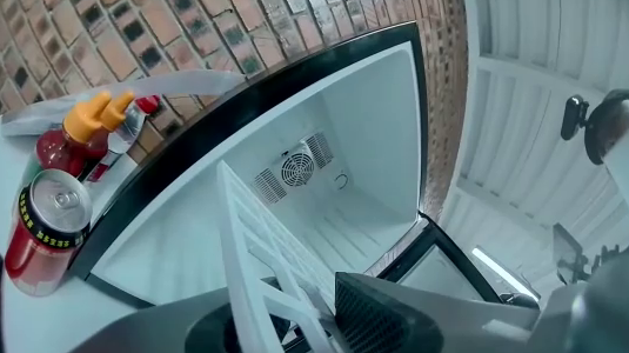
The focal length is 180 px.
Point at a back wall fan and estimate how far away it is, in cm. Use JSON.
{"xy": [298, 167], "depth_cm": 40.2}
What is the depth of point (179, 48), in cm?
26.5
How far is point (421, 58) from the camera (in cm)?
16.7
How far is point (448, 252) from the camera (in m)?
0.332
